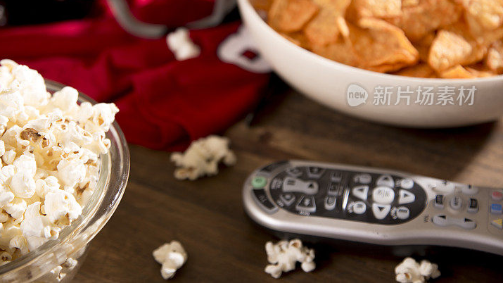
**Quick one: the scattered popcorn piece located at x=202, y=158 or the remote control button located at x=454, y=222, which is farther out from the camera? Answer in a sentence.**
I think the scattered popcorn piece.

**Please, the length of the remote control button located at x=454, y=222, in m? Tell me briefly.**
0.02 m.

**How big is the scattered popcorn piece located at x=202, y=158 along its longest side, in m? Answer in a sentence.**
I'd say 0.04 m.

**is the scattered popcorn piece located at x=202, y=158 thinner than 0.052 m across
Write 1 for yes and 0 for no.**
1

